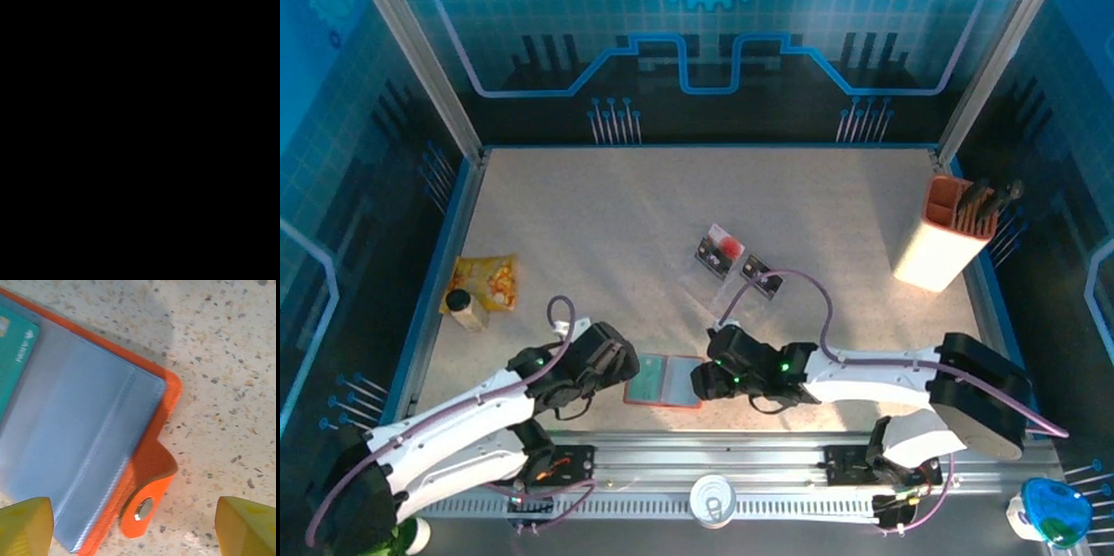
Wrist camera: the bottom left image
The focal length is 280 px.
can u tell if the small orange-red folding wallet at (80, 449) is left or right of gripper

Left.

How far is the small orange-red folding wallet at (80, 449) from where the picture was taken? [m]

0.136 m.

